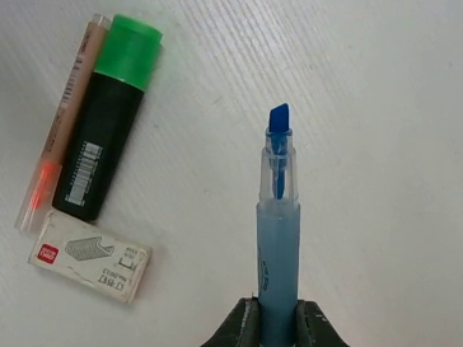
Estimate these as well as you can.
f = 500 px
Q1. What's the range from the camera to the staple box at column 90, row 265? (Unit: inches) A rough figure will do. Format: JSON
A1. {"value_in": 10}

Q2. Work out how far the peach pen at column 59, row 129 is from the camera's viewpoint. (Unit: inches) A rough figure will do. Format: JSON
A2. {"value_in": 10}

Q3. The staple box at column 90, row 265 and the blue pen at column 279, row 237: distance? (Unit: inches) A rough figure will do. Format: JSON
A3. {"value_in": 6}

Q4. So which is further, the green-tipped black highlighter at column 107, row 129 or the blue pen at column 279, row 237? Format: JSON
A4. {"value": "green-tipped black highlighter"}

Q5. Find the true width of the staple box at column 90, row 265. (Unit: inches) A rough figure will do. Format: JSON
A5. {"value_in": 1}

